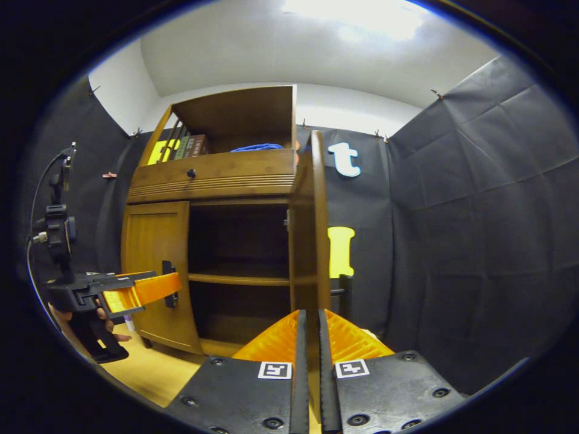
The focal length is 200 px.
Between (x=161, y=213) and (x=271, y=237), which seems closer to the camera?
(x=161, y=213)

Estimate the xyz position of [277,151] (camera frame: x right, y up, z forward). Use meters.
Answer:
(-0.037, 0.205, 0.509)

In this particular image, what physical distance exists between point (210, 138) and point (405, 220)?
3.927ft

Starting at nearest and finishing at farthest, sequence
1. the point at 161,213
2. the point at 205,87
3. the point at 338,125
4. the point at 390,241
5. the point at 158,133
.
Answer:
the point at 161,213 → the point at 158,133 → the point at 390,241 → the point at 338,125 → the point at 205,87

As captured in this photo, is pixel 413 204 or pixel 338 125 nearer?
pixel 413 204

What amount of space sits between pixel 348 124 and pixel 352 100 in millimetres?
825

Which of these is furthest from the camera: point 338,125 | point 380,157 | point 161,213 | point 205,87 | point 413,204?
point 205,87

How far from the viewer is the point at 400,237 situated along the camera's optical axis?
37.00 inches

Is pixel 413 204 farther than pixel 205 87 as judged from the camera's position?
No

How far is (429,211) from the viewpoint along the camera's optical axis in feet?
2.415

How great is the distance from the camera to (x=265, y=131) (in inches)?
36.52

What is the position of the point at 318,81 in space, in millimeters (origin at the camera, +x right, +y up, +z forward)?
(293, 1820, 1731)

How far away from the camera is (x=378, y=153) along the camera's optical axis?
3.783 feet

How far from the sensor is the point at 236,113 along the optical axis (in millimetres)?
782

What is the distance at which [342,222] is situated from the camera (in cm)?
102.2

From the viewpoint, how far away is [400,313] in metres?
0.792

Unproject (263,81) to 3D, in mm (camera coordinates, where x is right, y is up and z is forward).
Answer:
(-347, 1804, 1731)

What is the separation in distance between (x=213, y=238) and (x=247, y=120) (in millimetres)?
659

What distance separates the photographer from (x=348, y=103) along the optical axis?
1710 mm

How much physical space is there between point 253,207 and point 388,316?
3.369ft

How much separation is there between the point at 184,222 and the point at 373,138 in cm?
133.0

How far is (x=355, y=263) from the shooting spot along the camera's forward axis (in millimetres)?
976

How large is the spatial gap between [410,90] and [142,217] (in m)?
2.901
